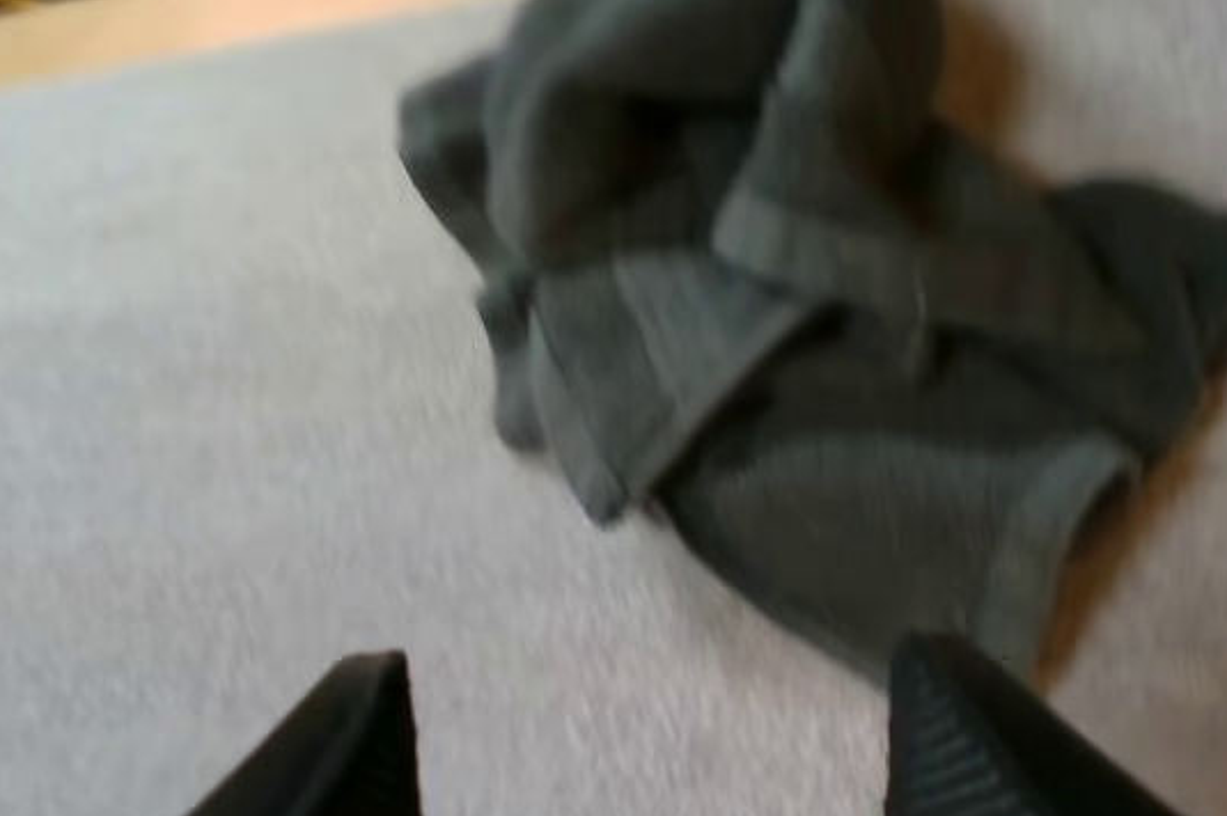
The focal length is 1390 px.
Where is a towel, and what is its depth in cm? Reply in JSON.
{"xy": [783, 317], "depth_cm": 37.1}
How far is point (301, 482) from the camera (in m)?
0.500
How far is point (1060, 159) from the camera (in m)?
0.437
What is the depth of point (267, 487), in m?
0.505
